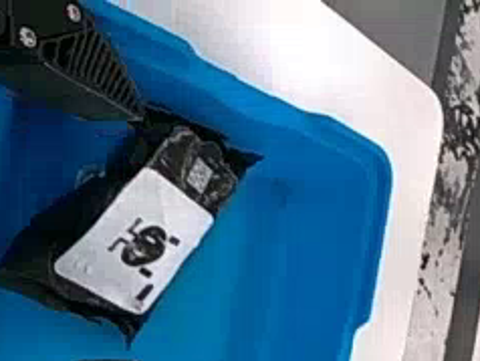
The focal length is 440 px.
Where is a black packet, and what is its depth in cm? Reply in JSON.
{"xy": [99, 253], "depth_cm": 21.2}
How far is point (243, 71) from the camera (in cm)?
30.3
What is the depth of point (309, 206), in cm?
32.0
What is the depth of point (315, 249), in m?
0.314
